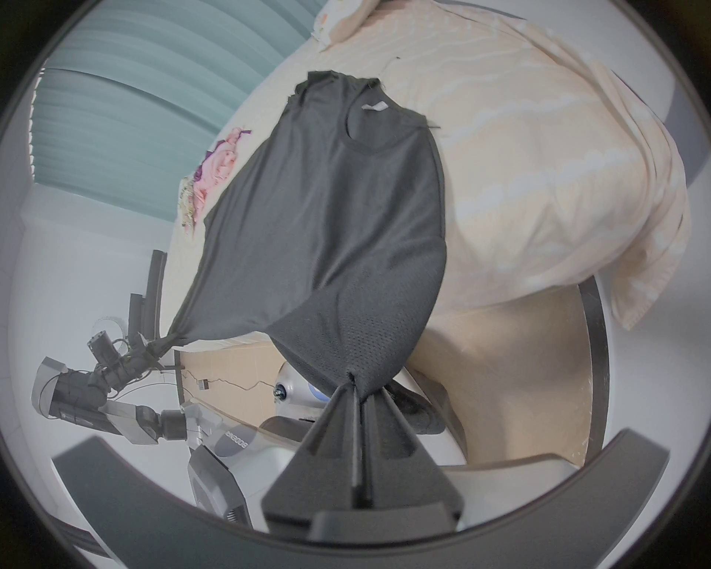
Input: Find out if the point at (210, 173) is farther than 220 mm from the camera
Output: yes
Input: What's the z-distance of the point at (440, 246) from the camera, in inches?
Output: 5.4 in from the camera.
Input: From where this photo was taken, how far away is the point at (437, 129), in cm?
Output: Depth: 15.1 cm.
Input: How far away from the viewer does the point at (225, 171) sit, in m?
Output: Its depth is about 0.486 m.
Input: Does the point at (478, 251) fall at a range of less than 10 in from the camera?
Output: yes
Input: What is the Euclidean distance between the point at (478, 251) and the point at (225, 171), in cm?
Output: They're about 70.4 cm apart.
